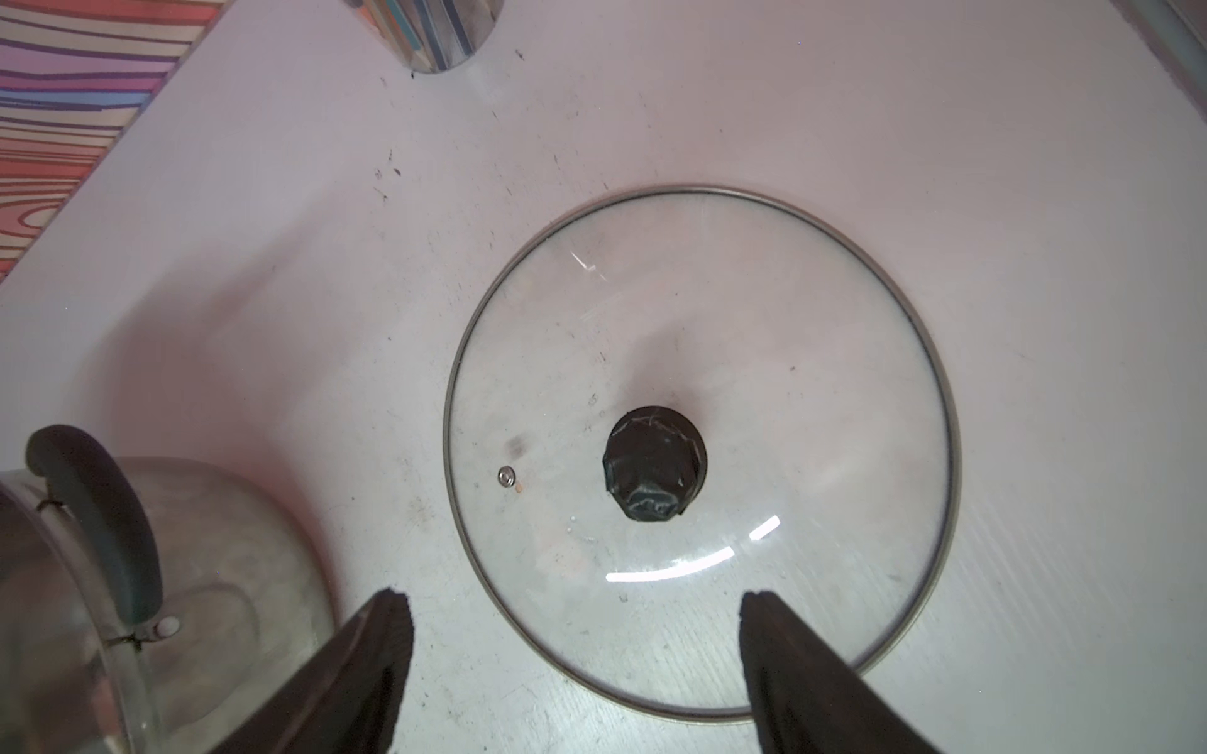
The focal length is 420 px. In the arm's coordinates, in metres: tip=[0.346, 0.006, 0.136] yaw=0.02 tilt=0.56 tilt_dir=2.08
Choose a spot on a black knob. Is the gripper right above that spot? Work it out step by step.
Black knob: at (655, 459)
Spot straight below the gripper: (644, 519)
Error right in the picture ≈ 0.004 m
Error up in the picture ≈ 0.023 m
Picture right, in the arm's axes = (cos(yaw), sin(yaw)) = (cos(0.02), sin(0.02)) = (1.000, 0.020)
Picture up, in the arm's axes = (-sin(yaw), cos(yaw)) = (-0.020, 1.000)
Move = error right × picture right + error up × picture up = 0.004 × (1.000, 0.020) + 0.023 × (-0.020, 1.000) = (0.004, 0.023) m
Goal = tip + move = (0.346, 0.006) + (0.004, 0.023) = (0.350, 0.029) m
Distance to move = √(0.004² + 0.023²) = 0.023 m
Lined up (within 0.02 m)? 0.023 ≥ 0.02, so no
